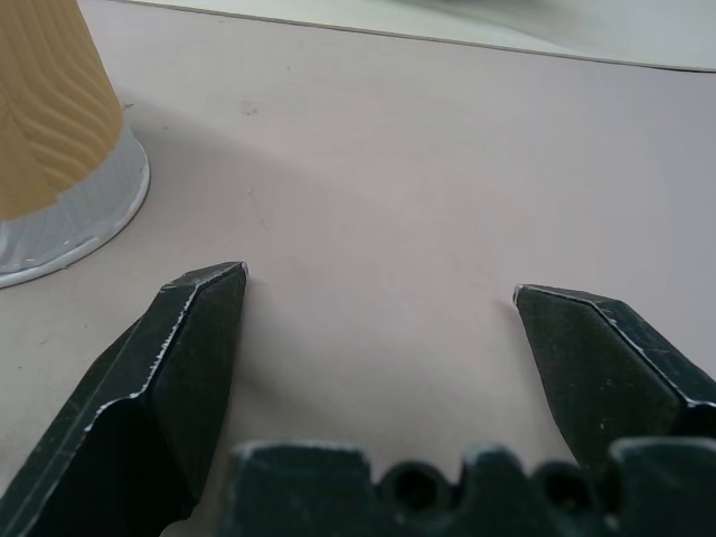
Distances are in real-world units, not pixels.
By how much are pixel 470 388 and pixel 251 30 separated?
0.552 ft

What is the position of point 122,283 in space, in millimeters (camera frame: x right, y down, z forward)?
(-53, 4, 102)

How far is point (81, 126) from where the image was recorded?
0.094 m

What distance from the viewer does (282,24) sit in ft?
0.633

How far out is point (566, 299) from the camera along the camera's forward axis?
3.19 inches

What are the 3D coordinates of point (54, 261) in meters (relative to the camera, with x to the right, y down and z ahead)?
(-0.069, -0.002, 0.102)

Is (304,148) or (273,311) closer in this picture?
(273,311)

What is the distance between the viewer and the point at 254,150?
0.137m

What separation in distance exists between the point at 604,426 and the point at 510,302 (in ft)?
0.149

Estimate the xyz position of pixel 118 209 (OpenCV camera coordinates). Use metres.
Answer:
(-0.059, -0.015, 0.111)

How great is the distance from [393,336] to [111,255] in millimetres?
71

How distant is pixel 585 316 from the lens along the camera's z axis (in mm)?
75

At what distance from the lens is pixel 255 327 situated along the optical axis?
10.0 cm

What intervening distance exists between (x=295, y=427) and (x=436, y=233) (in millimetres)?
66

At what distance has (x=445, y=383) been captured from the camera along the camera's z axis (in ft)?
0.318

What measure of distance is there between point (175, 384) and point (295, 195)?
7.7 centimetres

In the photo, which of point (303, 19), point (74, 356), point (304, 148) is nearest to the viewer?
point (74, 356)

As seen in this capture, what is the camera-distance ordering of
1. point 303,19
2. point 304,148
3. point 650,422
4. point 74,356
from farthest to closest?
point 303,19 → point 304,148 → point 74,356 → point 650,422

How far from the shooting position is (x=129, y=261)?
106 mm

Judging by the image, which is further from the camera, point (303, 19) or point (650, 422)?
point (303, 19)

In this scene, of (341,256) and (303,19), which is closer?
(341,256)

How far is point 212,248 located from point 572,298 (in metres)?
0.083

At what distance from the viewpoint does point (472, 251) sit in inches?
4.79
